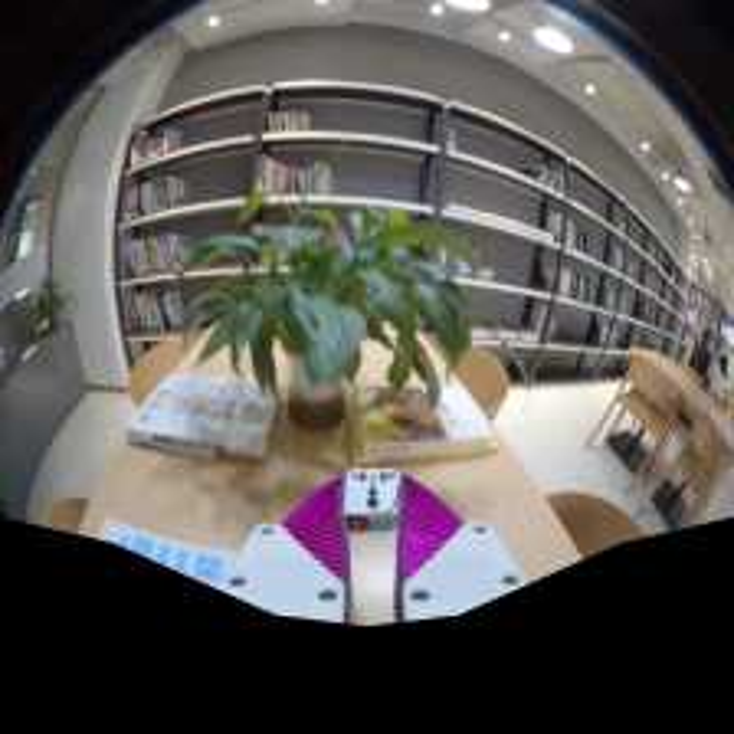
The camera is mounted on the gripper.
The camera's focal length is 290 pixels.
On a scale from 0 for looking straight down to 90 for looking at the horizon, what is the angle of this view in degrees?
63
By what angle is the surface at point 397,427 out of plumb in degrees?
88
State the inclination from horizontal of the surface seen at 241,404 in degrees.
4
